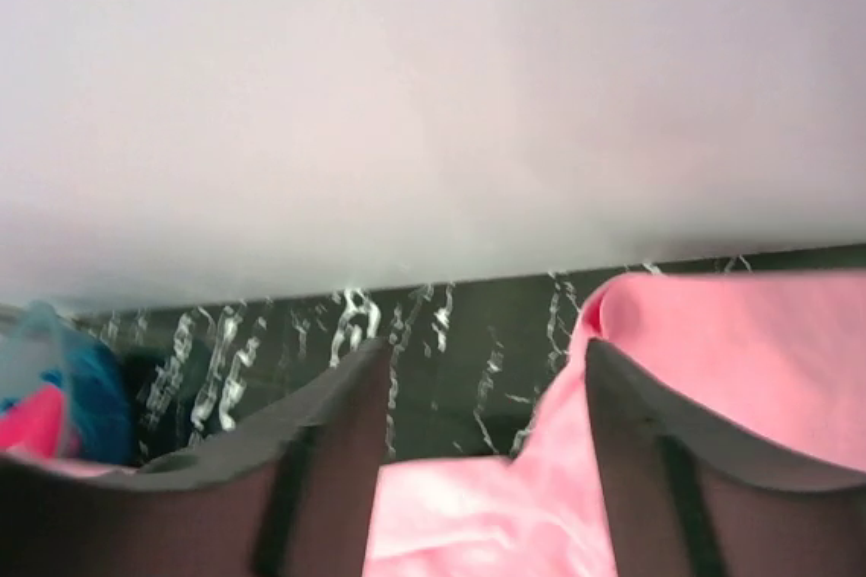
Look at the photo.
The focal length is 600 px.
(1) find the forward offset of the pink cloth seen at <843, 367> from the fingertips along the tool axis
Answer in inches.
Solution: 1.8 inches
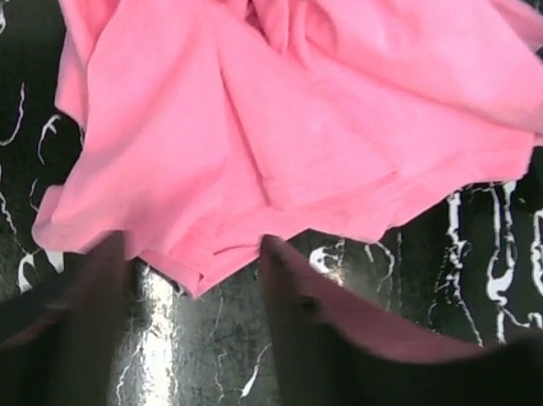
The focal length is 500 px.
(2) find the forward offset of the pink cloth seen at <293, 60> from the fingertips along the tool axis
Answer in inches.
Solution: 6.2 inches
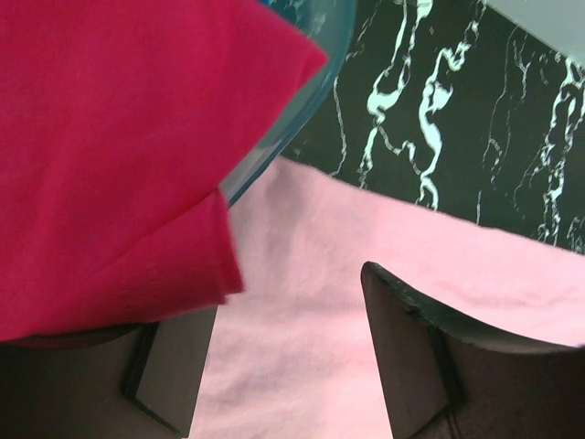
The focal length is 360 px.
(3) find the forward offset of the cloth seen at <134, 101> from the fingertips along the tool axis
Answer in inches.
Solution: 2.0 inches
